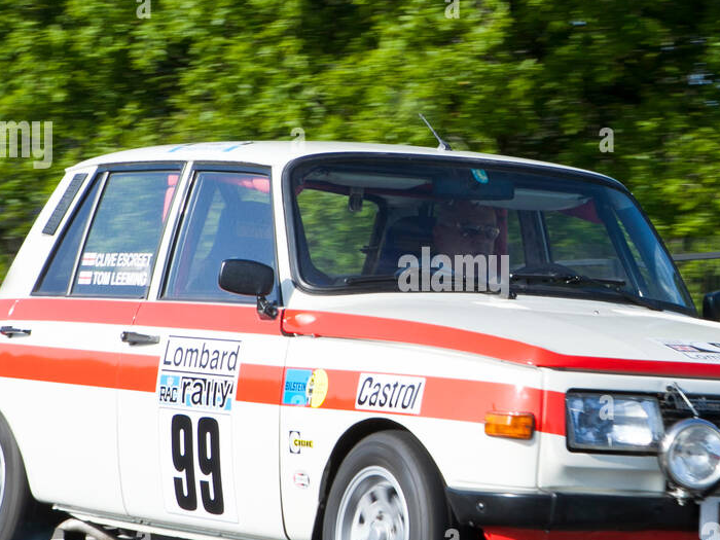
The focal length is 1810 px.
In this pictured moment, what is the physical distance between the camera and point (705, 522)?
633 cm

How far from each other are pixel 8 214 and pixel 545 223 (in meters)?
13.3

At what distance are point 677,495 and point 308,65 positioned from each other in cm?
1081

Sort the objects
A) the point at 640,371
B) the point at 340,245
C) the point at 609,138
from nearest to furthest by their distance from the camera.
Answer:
the point at 640,371 → the point at 340,245 → the point at 609,138

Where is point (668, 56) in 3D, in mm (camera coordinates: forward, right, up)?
(17422, 2969, 2064)

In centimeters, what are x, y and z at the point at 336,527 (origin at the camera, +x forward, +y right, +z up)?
(694, -9, -99)

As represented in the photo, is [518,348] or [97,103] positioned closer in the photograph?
[518,348]

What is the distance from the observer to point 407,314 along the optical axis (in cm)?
692

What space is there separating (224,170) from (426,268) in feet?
3.55

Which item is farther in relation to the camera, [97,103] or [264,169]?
[97,103]

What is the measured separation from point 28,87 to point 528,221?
38.8ft

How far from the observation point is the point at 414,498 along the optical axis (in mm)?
6528

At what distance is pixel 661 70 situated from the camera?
17390 mm

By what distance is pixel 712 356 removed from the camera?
6592mm

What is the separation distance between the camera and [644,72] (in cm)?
1737

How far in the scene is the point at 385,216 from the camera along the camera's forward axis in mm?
7694

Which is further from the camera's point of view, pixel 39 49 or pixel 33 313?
pixel 39 49

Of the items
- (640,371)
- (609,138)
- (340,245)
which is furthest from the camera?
(609,138)

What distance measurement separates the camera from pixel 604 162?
1688 centimetres

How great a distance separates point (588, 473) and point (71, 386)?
9.93 ft

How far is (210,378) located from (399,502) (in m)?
1.28

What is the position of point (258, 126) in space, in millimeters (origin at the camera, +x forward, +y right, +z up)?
(16709, -924, 1316)

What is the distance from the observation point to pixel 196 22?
56.9 feet
